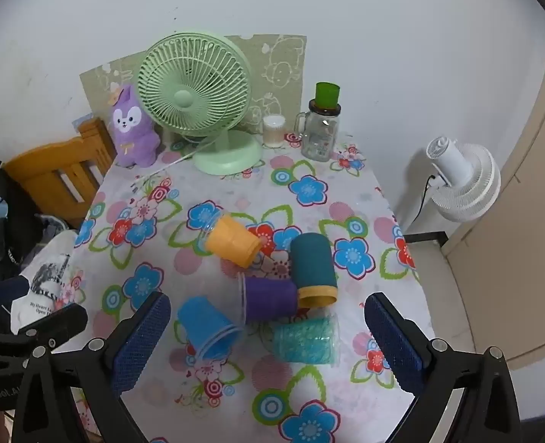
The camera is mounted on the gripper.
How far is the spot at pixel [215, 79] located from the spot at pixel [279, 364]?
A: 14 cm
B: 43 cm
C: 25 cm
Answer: B
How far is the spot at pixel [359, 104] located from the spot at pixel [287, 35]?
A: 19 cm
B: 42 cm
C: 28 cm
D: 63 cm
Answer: C
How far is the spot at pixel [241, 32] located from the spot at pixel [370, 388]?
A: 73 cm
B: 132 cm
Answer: A
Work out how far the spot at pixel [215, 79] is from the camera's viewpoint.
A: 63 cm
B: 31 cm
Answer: B
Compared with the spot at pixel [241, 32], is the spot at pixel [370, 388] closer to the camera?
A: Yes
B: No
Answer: A
